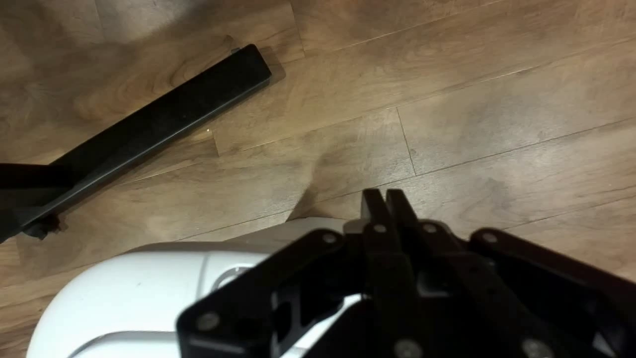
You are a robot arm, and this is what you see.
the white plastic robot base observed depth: 20.2 cm.
